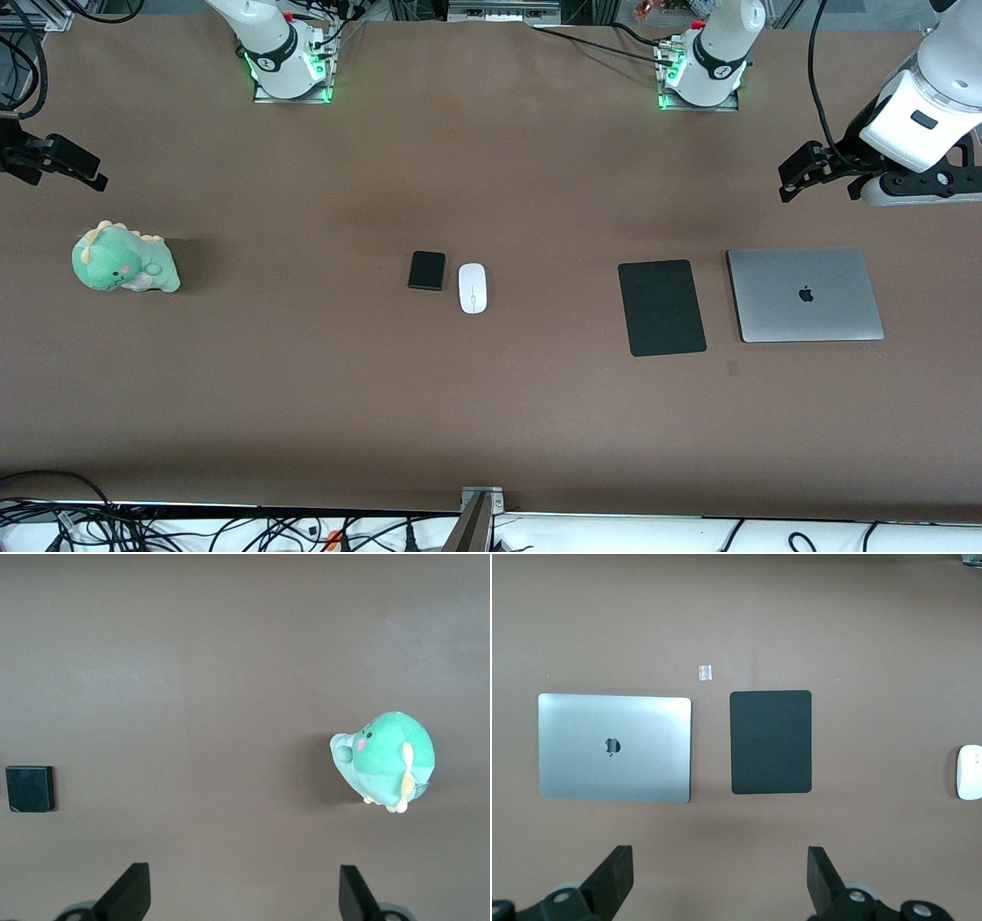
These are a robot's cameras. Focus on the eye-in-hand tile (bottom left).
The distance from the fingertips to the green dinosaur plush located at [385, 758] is 292 mm.
